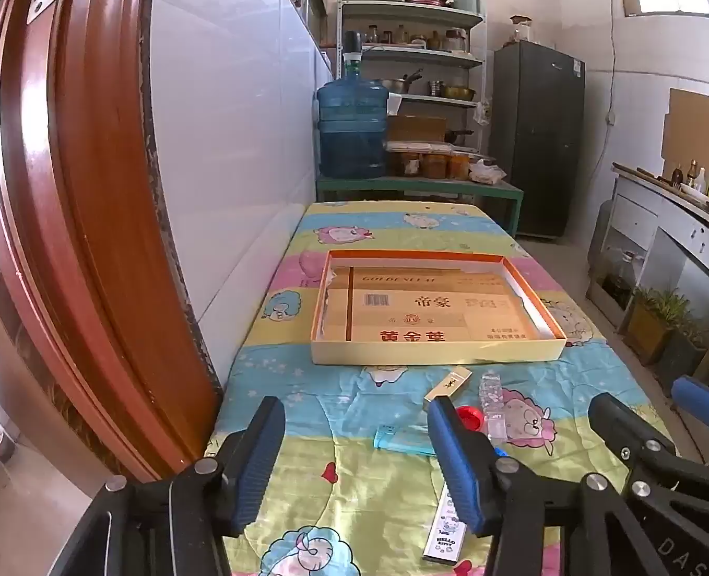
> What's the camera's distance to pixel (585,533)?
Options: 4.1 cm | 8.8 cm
4.1 cm
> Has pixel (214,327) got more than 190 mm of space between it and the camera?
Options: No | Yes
Yes
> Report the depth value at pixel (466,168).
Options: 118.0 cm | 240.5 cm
118.0 cm
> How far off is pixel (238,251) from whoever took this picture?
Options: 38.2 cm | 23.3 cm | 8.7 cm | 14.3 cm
38.2 cm
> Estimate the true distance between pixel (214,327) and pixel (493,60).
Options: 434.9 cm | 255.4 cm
255.4 cm
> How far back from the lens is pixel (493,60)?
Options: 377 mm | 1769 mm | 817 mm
1769 mm
